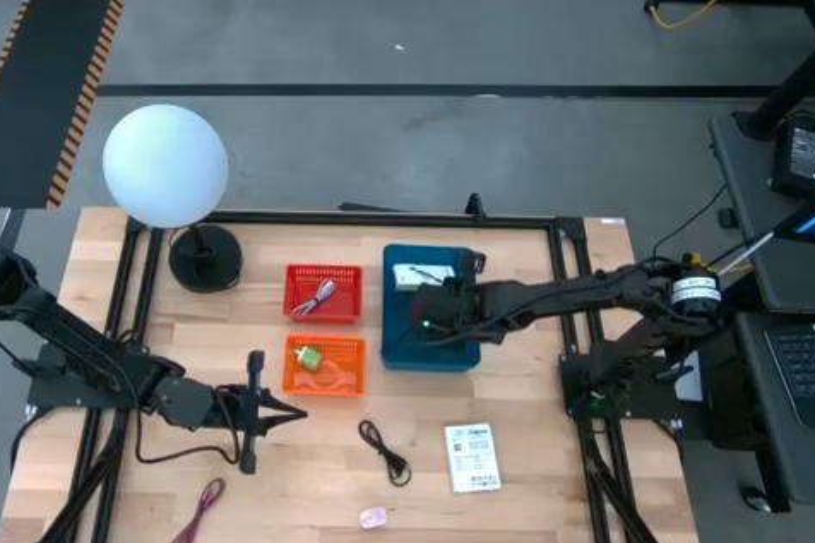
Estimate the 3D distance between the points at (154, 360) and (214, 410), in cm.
11.2
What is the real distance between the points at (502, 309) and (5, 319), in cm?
67.7
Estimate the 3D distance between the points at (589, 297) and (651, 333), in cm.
13.5
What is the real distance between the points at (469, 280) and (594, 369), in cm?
25.7
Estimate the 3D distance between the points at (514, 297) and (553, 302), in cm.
5.8
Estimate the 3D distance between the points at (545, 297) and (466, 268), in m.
0.199
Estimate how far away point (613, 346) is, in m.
0.893
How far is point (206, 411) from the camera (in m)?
0.789
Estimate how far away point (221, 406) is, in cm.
79.6
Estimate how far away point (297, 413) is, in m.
0.841
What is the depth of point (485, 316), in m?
0.799
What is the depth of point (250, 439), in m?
0.821
